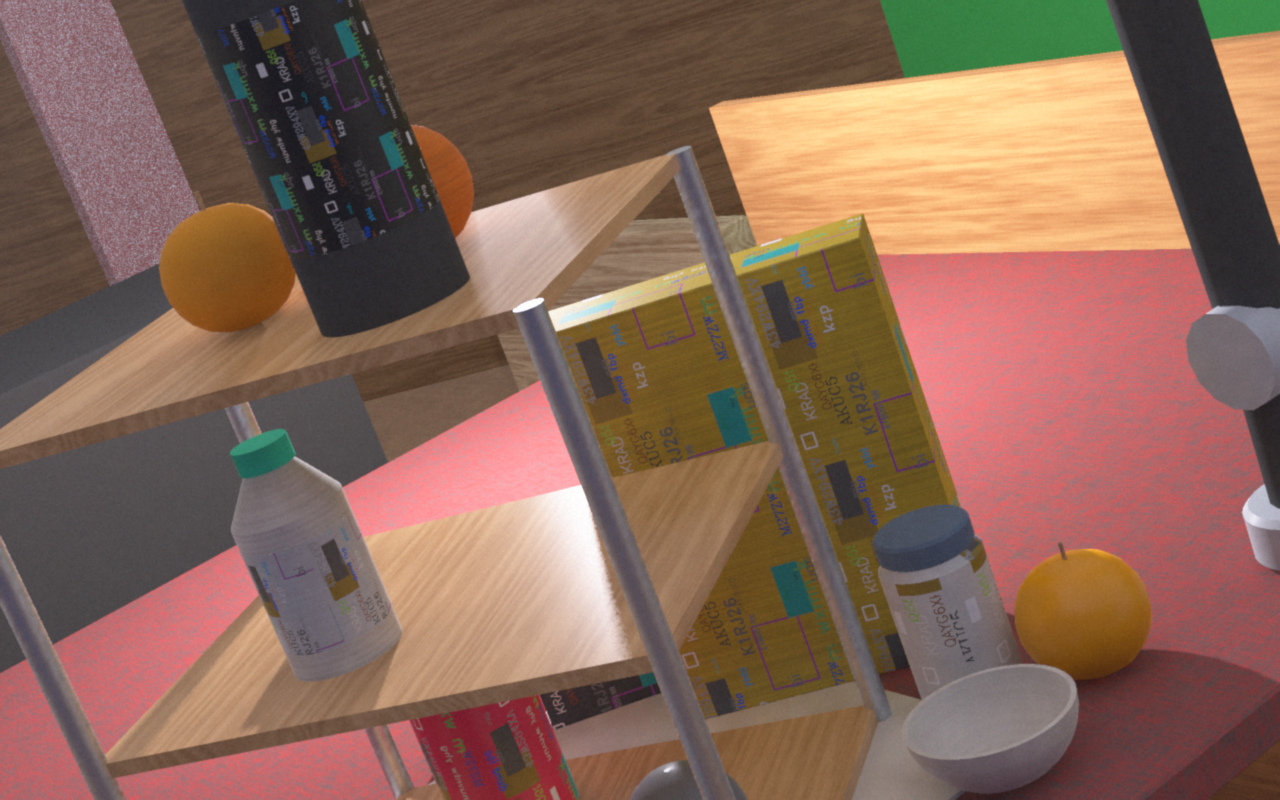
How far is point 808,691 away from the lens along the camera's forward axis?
1.274 m

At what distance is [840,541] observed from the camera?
1.238 meters

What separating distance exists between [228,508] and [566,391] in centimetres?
156.8

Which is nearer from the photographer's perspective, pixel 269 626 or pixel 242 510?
pixel 242 510

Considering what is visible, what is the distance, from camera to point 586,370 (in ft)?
4.016

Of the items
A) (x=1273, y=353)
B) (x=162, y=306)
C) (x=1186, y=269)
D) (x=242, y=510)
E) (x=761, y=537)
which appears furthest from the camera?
(x=162, y=306)

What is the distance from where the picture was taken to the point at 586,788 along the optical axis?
123.9 centimetres

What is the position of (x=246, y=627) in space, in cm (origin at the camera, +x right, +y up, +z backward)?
(-22.2, -12.9, -118.3)

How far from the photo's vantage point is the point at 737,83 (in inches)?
177.16

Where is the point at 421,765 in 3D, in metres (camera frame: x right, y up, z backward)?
(-0.144, -0.241, -1.383)

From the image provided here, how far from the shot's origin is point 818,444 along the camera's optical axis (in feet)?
4.001

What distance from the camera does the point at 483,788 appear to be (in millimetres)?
1180

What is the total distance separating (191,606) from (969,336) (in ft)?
2.415

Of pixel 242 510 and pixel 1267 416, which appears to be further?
pixel 1267 416

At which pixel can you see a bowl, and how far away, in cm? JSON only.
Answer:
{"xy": [994, 724], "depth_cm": 113.3}

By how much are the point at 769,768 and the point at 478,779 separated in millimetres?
164

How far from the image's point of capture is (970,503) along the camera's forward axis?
4.830 feet

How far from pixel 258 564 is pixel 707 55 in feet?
11.684
